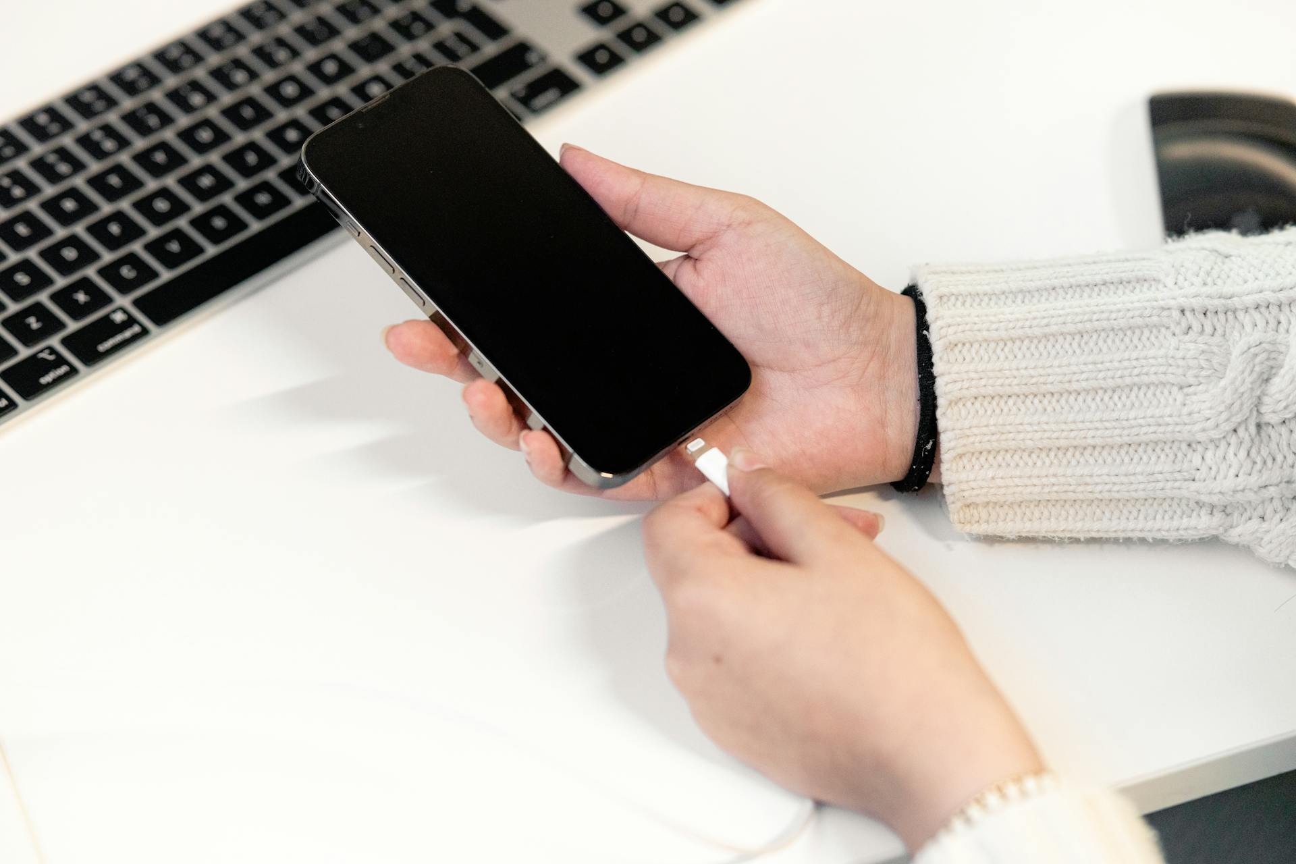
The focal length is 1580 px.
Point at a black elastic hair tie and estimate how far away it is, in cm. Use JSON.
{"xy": [923, 401], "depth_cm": 50.8}
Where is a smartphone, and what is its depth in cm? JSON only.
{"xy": [524, 272], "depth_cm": 48.7}
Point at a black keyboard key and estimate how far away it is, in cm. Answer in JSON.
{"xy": [233, 264], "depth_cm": 51.6}
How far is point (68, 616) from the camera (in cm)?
46.2
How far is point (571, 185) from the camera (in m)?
0.503
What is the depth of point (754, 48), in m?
0.589
